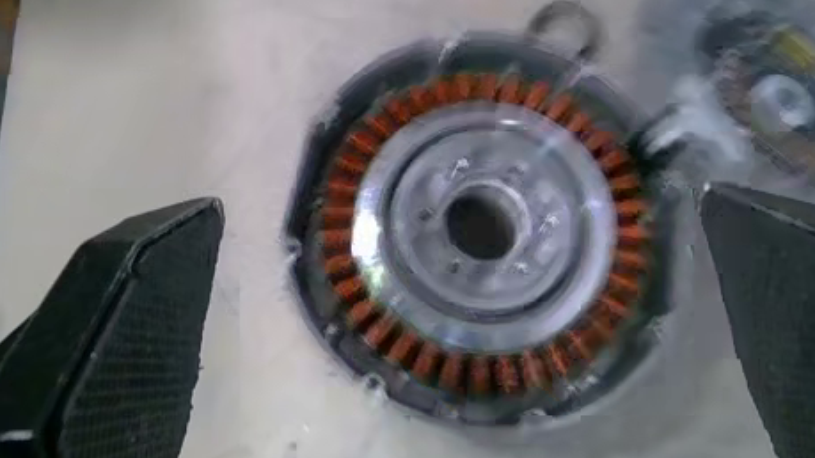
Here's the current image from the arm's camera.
the housing_width	9.2cm
the housing z distance from camera	17.2cm
